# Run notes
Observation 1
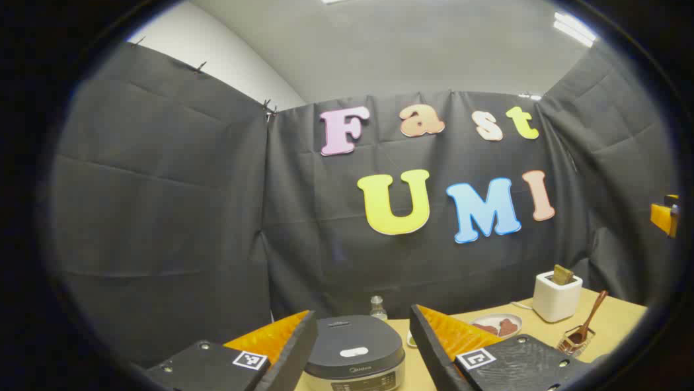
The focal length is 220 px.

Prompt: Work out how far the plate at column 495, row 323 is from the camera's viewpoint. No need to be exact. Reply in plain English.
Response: The range from the camera to the plate at column 495, row 323 is 50 cm.

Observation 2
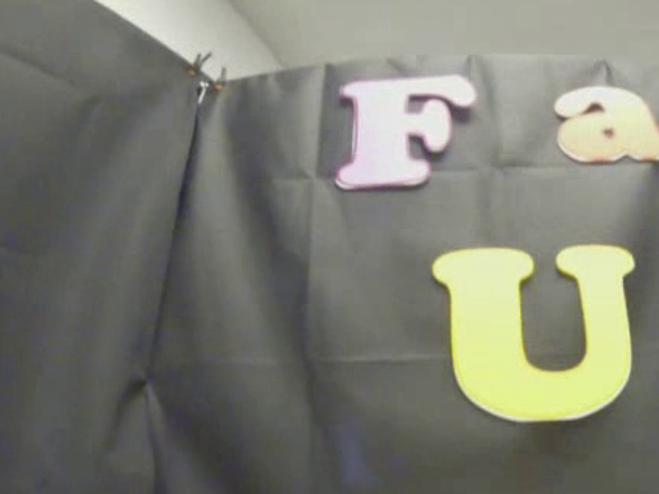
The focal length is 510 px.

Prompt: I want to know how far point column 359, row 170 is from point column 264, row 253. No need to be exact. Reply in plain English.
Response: Measured in 3D, the distance from point column 359, row 170 to point column 264, row 253 is 27 cm.

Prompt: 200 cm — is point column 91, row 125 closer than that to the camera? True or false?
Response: true

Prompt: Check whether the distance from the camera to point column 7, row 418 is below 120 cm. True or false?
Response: true

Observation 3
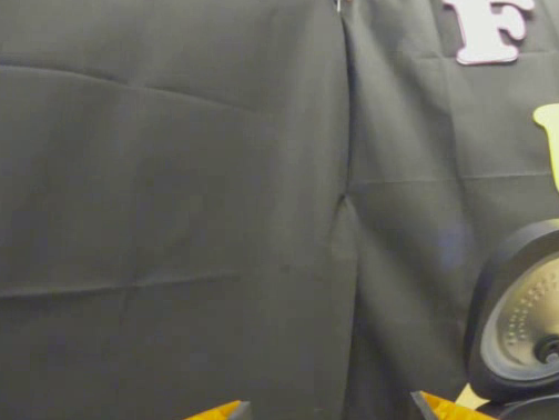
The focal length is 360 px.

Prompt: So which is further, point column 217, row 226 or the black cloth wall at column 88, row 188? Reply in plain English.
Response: Between point column 217, row 226 and the black cloth wall at column 88, row 188, the object deeper in the scene is point column 217, row 226.

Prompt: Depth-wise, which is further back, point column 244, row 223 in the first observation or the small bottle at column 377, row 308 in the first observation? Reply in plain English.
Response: Of point column 244, row 223 in the first observation and the small bottle at column 377, row 308 in the first observation, the more remote from the camera is point column 244, row 223 in the first observation.

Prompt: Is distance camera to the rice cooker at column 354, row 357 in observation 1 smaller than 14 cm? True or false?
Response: false

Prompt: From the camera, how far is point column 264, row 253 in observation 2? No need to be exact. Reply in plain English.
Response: Point column 264, row 253 in observation 2 is at a depth of 99 cm.

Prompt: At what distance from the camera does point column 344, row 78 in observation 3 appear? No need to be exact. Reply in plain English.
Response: Point column 344, row 78 in observation 3 is at a depth of 107 cm.

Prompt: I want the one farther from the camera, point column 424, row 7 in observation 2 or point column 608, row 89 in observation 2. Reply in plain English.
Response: Between point column 424, row 7 in observation 2 and point column 608, row 89 in observation 2, the more distant from the lens is point column 424, row 7 in observation 2.

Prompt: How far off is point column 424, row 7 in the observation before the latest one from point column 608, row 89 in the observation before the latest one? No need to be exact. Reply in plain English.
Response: The Euclidean distance from point column 608, row 89 in the observation before the latest one to point column 424, row 7 in the observation before the latest one measures 233 cm.

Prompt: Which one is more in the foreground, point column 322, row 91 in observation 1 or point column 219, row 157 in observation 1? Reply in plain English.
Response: Between point column 322, row 91 in observation 1 and point column 219, row 157 in observation 1, the one more in the foreground is point column 219, row 157 in observation 1.

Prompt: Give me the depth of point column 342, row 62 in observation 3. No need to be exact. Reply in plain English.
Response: Judging by eye, point column 342, row 62 in observation 3 is 108 cm from the camera.

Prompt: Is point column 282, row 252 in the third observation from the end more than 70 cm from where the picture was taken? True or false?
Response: true

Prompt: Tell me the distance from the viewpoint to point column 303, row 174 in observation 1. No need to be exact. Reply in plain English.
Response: Point column 303, row 174 in observation 1 has a depth from the camera of 115 cm.

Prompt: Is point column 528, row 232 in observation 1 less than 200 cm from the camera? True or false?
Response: true

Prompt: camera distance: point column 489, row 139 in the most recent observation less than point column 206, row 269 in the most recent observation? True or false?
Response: false

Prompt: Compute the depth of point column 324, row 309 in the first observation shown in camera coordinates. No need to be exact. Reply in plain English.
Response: In camera coordinates, point column 324, row 309 in the first observation shown has a depth of 91 cm.

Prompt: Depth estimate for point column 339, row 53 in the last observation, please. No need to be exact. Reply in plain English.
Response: Relative to the camera, point column 339, row 53 in the last observation sits at a depth of 108 cm.

